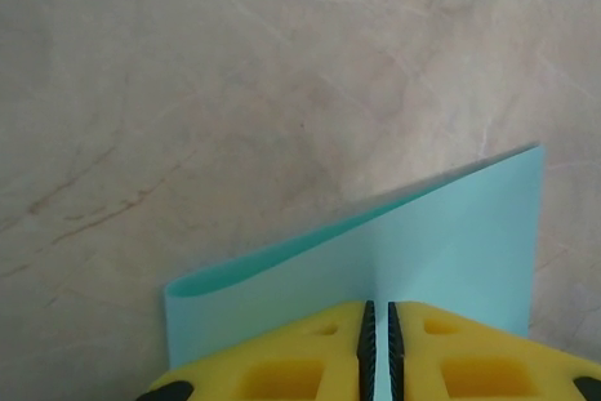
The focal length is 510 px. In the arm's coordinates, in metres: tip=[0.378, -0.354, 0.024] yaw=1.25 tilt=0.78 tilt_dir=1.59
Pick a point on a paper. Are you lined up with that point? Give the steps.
Paper: pixel (450, 248)
Going straight down, the gripper lands at: (368, 319)
Error right in the image ≈ 0.022 m
Error up in the image ≈ 0.007 m
Image right, in the arm's axes = (cos(yaw), sin(yaw)) = (cos(1.25), sin(1.25)) = (0.315, 0.949)
Image up, in the arm's axes = (-sin(yaw), cos(yaw)) = (-0.949, 0.315)
Move = error right × image right + error up × image up = 0.022 × (0.315, 0.949) + 0.007 × (-0.949, 0.315) = (0.000, 0.023) m
New position = tip + move = (0.378, -0.354) + (0.000, 0.023) = (0.378, -0.331) m
Distance to move = √(0.000² + 0.023²) = 0.023 m
Lined up (within 0.02 m)? 0.023 ≥ 0.02, so no
